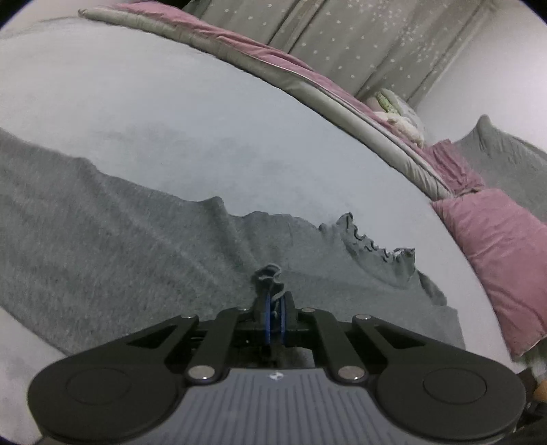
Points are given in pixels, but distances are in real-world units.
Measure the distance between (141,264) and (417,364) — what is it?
0.143m

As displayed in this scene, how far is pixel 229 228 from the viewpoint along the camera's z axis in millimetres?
186

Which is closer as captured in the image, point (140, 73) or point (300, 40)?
point (140, 73)

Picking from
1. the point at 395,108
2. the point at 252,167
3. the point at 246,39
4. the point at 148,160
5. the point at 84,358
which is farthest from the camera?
the point at 395,108

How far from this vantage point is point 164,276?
0.138 metres

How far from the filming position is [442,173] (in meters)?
1.049

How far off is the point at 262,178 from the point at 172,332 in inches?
8.67

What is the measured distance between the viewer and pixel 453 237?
2.286ft

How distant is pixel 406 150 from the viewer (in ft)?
2.709

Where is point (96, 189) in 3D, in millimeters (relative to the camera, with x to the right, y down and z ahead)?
(-126, -34, 146)

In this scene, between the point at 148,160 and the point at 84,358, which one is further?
the point at 148,160

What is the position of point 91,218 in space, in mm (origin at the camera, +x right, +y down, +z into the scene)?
(-117, -12, 132)

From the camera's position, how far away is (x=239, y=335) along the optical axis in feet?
0.307

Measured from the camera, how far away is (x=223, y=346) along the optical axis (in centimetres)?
7.3

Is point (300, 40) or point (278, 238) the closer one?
point (278, 238)

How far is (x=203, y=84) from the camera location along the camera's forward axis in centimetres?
41.6

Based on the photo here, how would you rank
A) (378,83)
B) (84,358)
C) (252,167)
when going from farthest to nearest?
1. (378,83)
2. (252,167)
3. (84,358)

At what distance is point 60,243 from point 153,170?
10.5 centimetres

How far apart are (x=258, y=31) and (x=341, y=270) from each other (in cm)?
219.3

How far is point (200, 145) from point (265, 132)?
15.7 centimetres

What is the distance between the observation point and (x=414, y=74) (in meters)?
1.730

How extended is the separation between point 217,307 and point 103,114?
235 millimetres

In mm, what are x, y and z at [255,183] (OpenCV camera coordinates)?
(-20, -56, 262)
